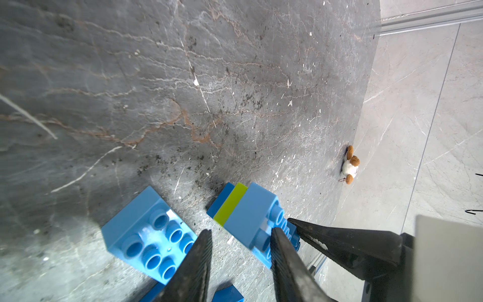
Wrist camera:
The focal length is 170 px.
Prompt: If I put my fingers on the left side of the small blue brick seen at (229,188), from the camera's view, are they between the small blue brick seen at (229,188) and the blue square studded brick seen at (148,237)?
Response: yes

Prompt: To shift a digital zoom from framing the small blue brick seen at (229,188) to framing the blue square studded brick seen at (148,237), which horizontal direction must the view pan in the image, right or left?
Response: left

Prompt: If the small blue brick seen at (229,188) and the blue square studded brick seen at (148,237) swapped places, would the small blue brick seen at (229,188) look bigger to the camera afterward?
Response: yes

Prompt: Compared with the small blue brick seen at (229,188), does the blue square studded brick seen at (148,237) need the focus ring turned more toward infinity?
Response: no

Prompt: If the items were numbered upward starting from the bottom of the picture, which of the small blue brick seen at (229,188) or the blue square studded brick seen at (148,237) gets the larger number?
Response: the small blue brick

